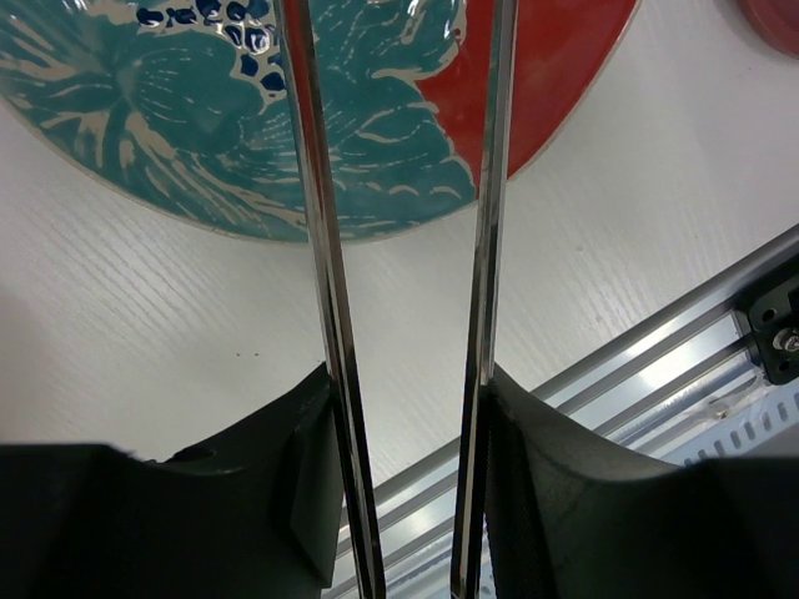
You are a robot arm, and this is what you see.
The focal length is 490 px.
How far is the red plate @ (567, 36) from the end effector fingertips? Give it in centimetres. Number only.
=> 12.1
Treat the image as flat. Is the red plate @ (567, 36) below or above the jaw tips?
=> above
